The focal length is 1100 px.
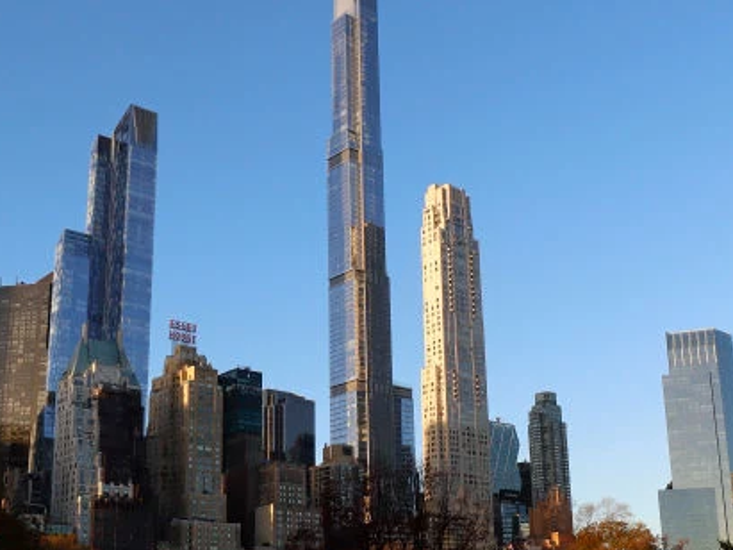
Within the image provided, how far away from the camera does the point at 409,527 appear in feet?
101

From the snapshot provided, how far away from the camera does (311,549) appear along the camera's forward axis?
102ft

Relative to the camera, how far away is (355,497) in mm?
35562

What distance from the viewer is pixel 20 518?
40.3m

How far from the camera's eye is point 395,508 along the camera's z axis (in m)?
33.1

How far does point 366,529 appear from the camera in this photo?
29.9 m
